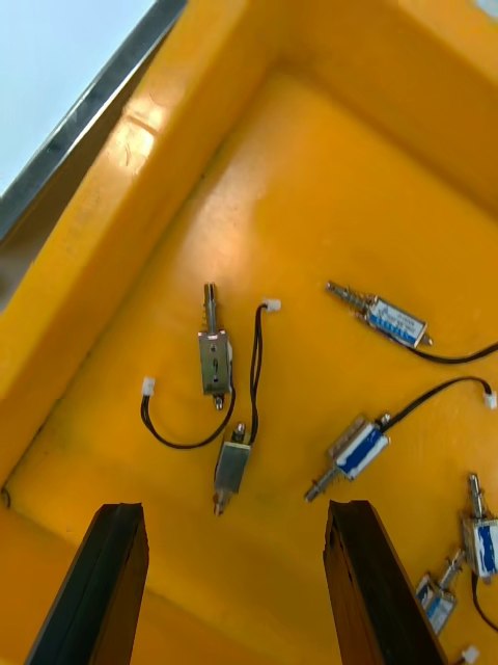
How far is pixel (20, 189) from where the picture was taken? Measure in inches. Number only.
Answer: 7.1
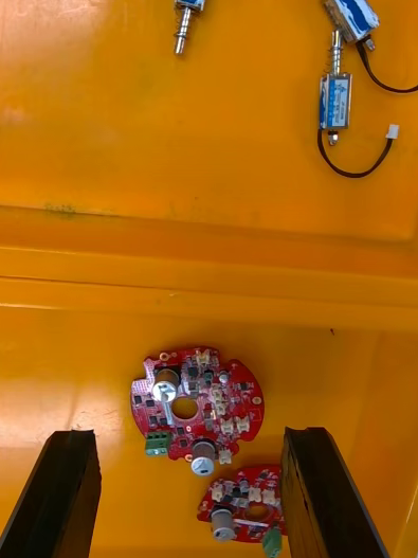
How far is pixel (230, 329) from where the picture was taken? Measure in inches. Number only.
Answer: 11.2
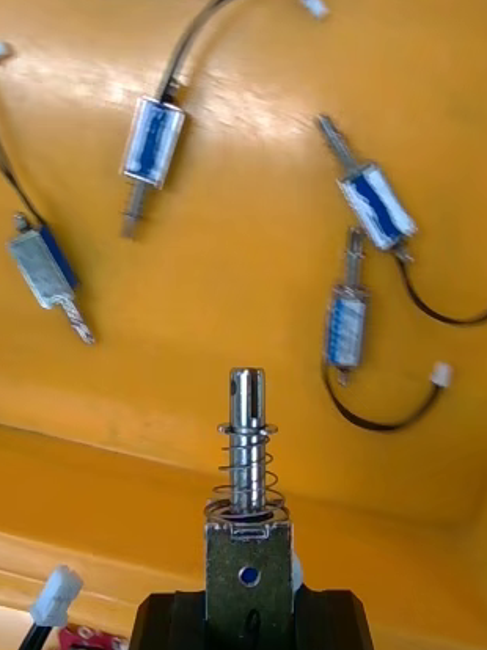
How far is pixel (225, 157) from where the picture was taken? Measure in inches. Number only.
Answer: 9.4
